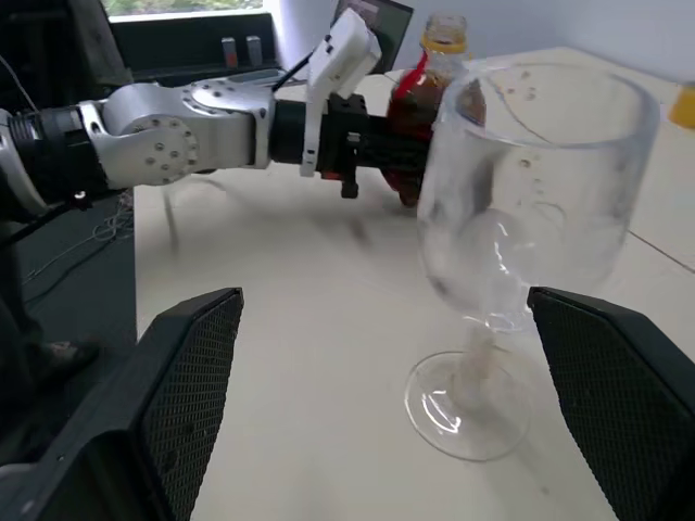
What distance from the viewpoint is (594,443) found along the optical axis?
0.259ft

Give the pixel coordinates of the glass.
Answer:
(521, 228)

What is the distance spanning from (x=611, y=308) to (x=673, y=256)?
0.32 meters

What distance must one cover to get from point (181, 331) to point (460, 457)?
18.7cm

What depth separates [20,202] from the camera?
0.29m

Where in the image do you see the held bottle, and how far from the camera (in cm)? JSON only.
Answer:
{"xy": [434, 81], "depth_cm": 31.3}

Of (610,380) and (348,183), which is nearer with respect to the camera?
(610,380)

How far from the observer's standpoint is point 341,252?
0.33 meters

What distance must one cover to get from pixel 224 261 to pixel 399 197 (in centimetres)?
16.7

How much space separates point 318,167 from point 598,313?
0.921 ft

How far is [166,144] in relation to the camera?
298 mm

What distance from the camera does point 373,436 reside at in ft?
0.74

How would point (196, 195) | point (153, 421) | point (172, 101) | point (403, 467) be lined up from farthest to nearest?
point (196, 195) > point (172, 101) > point (403, 467) > point (153, 421)

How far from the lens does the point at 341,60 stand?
0.904 feet

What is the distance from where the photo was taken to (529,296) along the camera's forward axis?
0.342ft

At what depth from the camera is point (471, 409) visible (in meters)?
0.23

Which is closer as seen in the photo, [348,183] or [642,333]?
[642,333]

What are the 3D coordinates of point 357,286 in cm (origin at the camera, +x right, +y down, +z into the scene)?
(1.0, 1.7, 30.7)

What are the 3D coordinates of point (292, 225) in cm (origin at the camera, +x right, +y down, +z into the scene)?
(-4.2, -3.1, 35.8)
